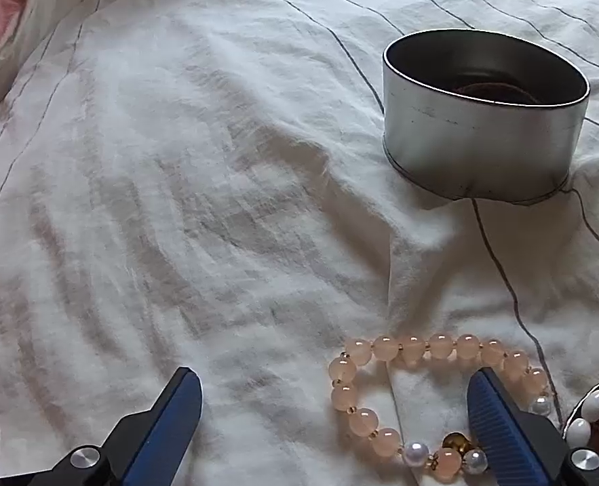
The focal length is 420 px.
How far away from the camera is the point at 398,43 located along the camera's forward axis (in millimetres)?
184

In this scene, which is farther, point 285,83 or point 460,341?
point 285,83

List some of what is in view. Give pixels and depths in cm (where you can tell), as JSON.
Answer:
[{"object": "pink bead bracelet", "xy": [389, 358]}, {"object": "round metal tin", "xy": [481, 141], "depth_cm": 14.5}, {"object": "white striped sheet", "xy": [172, 202], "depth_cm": 17.5}]

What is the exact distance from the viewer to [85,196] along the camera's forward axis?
0.187 m

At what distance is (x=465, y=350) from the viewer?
11.7cm

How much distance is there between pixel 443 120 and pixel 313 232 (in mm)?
66

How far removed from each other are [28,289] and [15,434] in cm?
6.5

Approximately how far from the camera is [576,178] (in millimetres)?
157

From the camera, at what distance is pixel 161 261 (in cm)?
15.9

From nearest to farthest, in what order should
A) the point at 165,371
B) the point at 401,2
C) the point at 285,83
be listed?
the point at 165,371 → the point at 285,83 → the point at 401,2

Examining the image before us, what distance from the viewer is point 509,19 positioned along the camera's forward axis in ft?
0.906

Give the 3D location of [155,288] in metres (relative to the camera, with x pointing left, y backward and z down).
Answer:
(0.055, -0.152, 0.017)

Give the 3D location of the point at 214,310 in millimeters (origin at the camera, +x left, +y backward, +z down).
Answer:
(30, -143, 23)

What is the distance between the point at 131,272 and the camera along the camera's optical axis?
0.158m

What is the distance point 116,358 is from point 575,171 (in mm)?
209

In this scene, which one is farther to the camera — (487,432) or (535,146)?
(535,146)

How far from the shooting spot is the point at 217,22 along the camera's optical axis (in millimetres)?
337

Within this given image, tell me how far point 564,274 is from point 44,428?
20.4 centimetres
